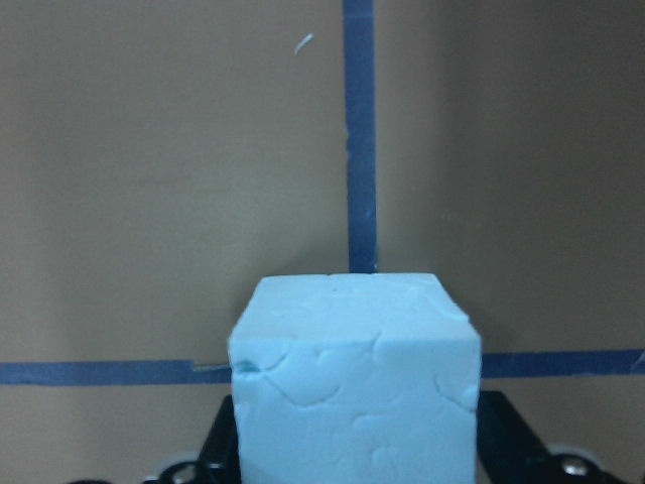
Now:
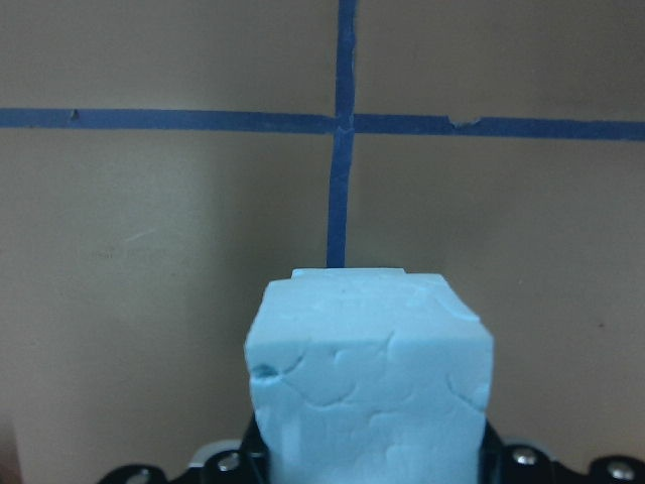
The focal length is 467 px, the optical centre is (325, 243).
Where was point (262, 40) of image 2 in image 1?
out of view
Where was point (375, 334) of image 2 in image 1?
moved
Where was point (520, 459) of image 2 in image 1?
on the gripper
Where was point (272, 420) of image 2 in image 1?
moved
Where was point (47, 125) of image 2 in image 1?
[601, 371]
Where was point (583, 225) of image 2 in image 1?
out of view
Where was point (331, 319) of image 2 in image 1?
moved
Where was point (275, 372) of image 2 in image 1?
moved
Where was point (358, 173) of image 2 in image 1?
out of view
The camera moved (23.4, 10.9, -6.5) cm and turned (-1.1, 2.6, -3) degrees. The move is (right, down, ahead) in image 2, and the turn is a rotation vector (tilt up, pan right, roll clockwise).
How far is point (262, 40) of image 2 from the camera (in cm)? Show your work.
In image 1: out of view, so can't triangulate
Estimated depth: about 23.3 cm
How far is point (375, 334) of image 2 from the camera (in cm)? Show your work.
In image 1: it moved, so can't triangulate
Estimated depth: about 12.7 cm
